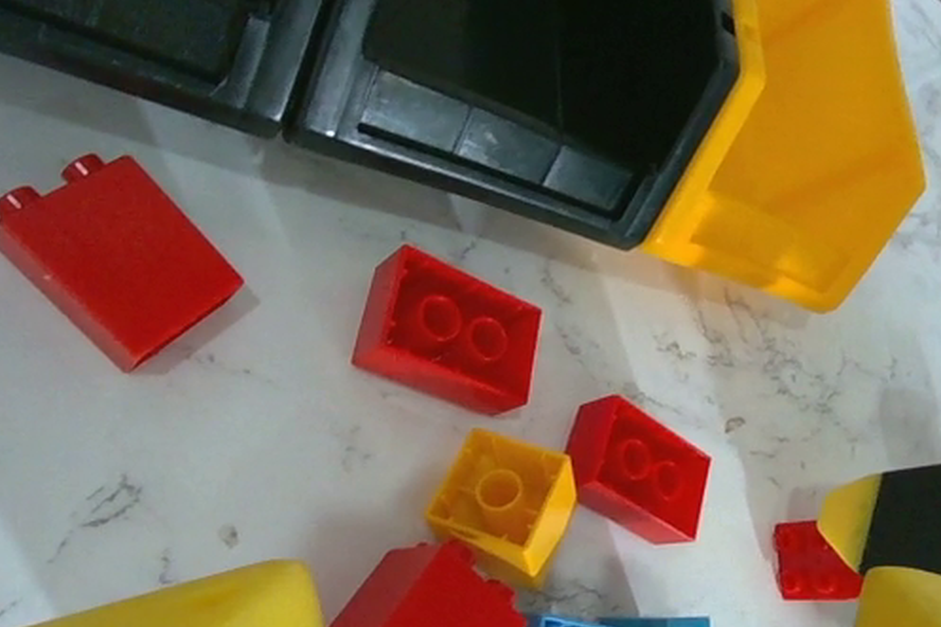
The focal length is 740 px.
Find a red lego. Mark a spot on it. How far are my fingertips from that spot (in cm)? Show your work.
Where the fingertips would meet: pixel (588, 603), depth: about 9.5 cm
Red lego: pixel (105, 243), depth: about 16.3 cm
Forward = object depth - fingertip depth = 16.3 - 9.5 = 6.8 cm
Right of the fingertips: about -10.6 cm
Down from the fingertips: about -5.8 cm
Distance = sqrt(forward^2 + right^2 + down^2) = sqrt(6.8^2 + (-10.6)^2 + (-5.8)^2) = 13.9 cm
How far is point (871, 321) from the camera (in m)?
0.414
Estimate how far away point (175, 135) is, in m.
0.193
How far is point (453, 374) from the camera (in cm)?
20.4
